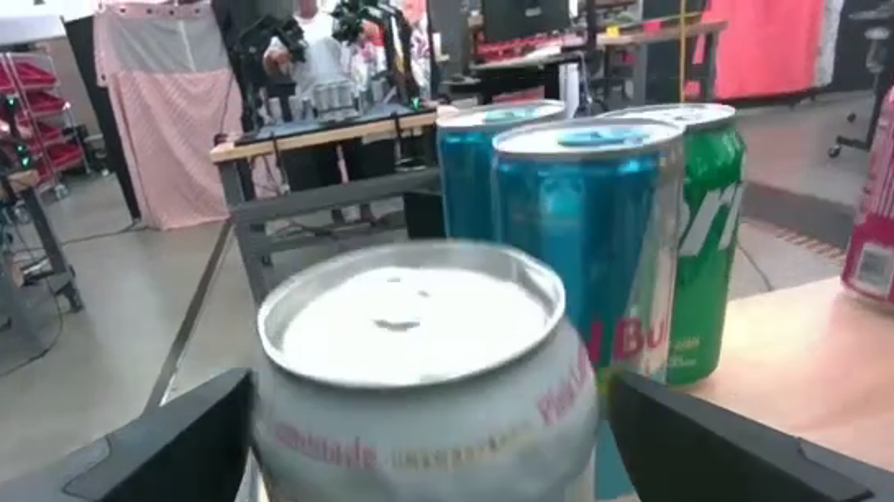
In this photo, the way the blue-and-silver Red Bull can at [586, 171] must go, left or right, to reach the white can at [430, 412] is left.
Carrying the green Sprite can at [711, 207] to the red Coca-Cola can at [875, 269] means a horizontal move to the right in the frame.
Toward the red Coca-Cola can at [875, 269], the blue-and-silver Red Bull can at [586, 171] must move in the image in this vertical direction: down.
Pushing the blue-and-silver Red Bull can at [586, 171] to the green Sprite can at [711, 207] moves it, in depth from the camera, farther
